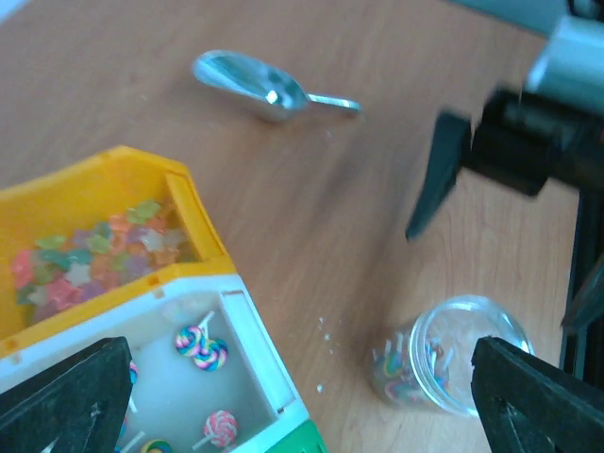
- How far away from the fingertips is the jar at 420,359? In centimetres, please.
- approx 13.5 cm
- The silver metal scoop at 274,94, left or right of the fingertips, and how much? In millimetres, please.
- 29 mm left, approximately.
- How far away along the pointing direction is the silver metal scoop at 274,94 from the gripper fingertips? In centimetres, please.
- 34.9 cm along the approach axis.
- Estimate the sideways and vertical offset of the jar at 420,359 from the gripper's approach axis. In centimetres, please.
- The gripper should go 6.7 cm right and 8.1 cm down.
